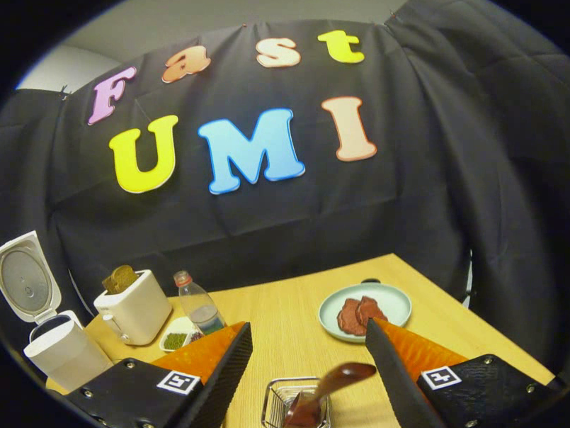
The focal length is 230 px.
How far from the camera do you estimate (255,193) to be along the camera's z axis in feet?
2.51

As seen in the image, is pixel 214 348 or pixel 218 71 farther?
pixel 218 71

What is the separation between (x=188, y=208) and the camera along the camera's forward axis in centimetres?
76.4

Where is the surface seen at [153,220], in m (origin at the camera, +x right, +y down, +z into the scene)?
(-0.500, 0.020, 0.762)

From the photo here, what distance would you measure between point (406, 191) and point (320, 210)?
33.1 cm

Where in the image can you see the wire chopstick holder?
(297,407)

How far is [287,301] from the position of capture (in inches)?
21.75

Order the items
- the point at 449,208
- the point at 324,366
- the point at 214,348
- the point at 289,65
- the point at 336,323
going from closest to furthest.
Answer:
the point at 214,348
the point at 324,366
the point at 336,323
the point at 449,208
the point at 289,65

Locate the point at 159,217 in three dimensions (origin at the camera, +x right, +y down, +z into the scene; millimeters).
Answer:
(-469, 5, 763)

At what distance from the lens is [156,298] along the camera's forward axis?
538mm

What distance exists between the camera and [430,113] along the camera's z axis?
0.67 meters

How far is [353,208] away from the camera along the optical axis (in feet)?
2.51

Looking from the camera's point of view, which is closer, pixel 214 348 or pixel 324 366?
pixel 214 348

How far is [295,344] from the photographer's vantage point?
1.241ft

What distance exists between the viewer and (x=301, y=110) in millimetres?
756

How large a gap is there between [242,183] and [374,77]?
73.4 cm

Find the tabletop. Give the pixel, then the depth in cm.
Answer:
(291,317), 47.4 cm

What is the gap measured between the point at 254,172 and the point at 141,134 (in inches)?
20.39

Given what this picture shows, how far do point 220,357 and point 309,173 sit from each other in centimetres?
72.2
